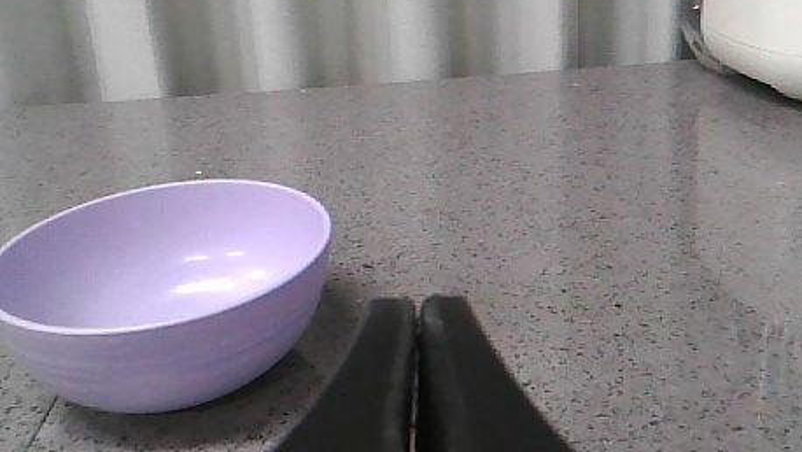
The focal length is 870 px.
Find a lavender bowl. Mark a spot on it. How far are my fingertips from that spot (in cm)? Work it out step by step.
Where the fingertips would meet: at (420, 360), depth ≈ 12.0 cm
Lavender bowl: at (146, 302), depth ≈ 39.3 cm
Forward = object depth - fingertip depth = 39.3 - 12.0 = 27.3 cm
Right of the fingertips ≈ -12.3 cm
Down from the fingertips ≈ 4.1 cm
Total distance = √(forward² + right² + down²) = √(27.3² + (-12.3)² + 4.1²) = 30.2 cm
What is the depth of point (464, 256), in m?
0.455
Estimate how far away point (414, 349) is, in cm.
10.0
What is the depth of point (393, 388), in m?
0.091
